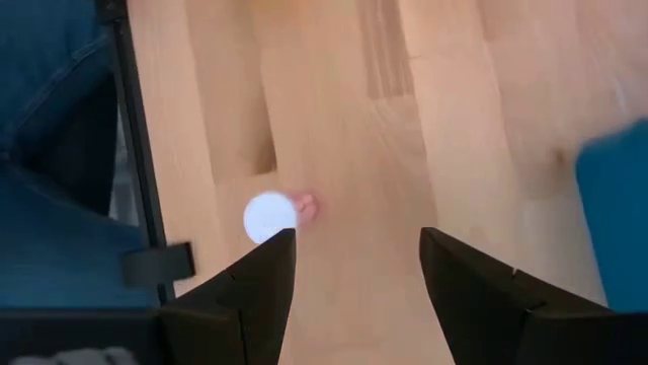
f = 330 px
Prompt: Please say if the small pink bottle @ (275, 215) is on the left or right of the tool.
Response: left

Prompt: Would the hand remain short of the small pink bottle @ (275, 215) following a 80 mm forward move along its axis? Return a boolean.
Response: false

